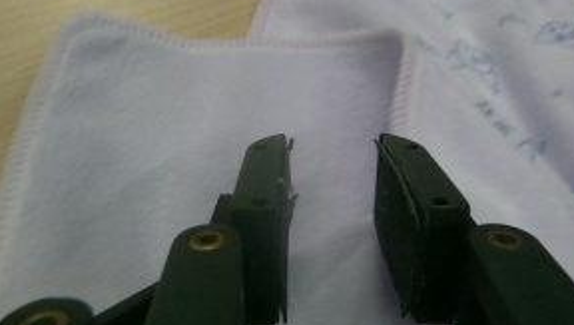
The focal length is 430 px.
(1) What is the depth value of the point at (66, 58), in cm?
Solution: 13.4 cm
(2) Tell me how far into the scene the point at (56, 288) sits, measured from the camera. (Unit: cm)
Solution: 9.2 cm
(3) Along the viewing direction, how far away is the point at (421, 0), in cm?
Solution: 20.2 cm
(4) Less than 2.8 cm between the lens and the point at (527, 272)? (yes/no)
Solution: no
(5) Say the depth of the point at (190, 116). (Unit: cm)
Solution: 13.2 cm
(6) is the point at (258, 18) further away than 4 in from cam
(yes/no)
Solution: yes
